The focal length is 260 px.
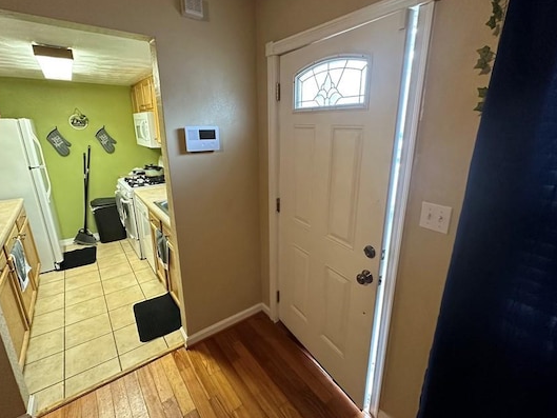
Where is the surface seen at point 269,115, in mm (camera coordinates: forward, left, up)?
(1698, 59, 627)

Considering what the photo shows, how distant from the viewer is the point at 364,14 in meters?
1.06

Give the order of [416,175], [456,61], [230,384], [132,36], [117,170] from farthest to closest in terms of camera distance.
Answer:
[117,170]
[230,384]
[132,36]
[416,175]
[456,61]

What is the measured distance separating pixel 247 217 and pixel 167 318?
1159 millimetres

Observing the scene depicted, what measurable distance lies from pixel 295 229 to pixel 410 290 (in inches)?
31.0

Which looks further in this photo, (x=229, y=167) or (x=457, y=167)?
(x=229, y=167)

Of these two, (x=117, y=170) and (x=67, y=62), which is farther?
(x=117, y=170)

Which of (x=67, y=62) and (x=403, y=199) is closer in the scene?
(x=403, y=199)

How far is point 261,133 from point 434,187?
1.21 metres

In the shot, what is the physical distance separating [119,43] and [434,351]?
2794mm

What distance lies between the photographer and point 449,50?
34.3 inches

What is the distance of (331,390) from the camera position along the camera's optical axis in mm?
1645

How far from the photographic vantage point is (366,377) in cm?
145

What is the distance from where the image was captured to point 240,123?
5.87 ft

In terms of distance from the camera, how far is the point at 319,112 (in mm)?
1364

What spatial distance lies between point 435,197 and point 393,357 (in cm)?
86

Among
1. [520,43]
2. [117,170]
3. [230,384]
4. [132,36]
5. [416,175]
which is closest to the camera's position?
[520,43]

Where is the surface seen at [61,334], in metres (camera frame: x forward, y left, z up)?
(2.17, 1.72, -0.99)

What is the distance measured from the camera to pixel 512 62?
2.25 ft

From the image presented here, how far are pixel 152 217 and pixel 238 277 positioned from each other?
1.02 metres

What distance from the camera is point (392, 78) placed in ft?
3.35

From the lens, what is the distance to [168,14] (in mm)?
1389

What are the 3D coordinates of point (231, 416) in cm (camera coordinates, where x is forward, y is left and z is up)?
(153, 26, -117)
